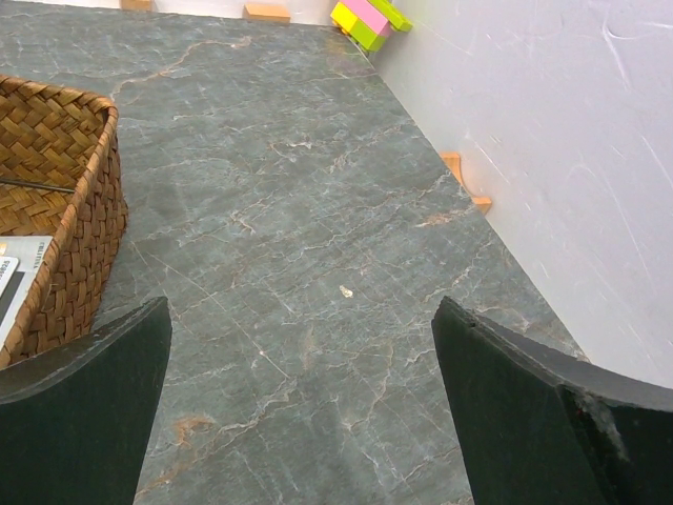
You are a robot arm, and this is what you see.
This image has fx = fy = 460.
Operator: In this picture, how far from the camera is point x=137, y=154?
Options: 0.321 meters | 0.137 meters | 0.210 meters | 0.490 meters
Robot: 0.321 meters
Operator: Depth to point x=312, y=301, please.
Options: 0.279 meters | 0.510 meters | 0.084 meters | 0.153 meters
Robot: 0.279 meters
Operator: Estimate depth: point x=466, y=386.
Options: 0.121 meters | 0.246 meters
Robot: 0.121 meters
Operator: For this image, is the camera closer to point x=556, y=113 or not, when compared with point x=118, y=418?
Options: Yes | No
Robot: No
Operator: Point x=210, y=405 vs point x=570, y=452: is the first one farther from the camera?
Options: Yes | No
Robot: Yes
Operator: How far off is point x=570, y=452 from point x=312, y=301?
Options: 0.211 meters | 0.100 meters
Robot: 0.211 meters
